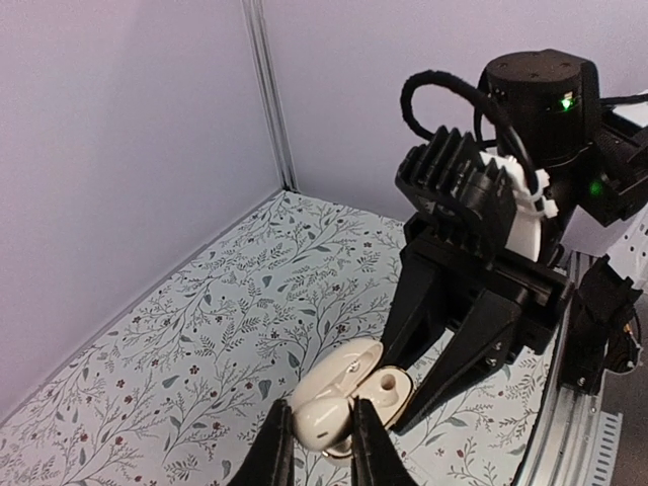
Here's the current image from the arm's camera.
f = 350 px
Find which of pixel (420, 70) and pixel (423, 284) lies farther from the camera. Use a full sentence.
When pixel (420, 70) and pixel (423, 284) are compared by camera distance, the farther is pixel (420, 70).
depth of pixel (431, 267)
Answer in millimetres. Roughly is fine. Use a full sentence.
Pixel (431, 267) appears at a camera distance of 167 mm.
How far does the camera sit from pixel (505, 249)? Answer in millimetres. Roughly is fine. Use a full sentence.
The depth of pixel (505, 249) is 156 mm.
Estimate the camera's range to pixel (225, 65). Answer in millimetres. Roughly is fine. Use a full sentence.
The camera is separated from pixel (225, 65) by 687 mm.
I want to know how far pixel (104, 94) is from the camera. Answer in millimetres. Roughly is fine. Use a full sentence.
The depth of pixel (104, 94) is 497 mm.
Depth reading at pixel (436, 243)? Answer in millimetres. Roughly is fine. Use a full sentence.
The camera sees pixel (436, 243) at a depth of 175 mm.
